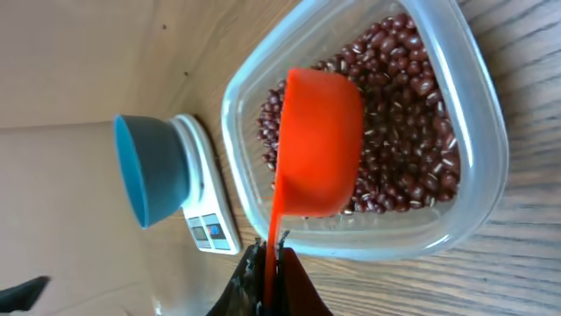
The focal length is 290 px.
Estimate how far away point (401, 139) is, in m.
0.14
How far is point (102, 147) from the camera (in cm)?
107.4
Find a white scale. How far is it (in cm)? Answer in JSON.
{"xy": [207, 213], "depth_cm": 41.4}
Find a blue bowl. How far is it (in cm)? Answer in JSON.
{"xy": [152, 161], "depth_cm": 34.8}
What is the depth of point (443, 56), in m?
0.09
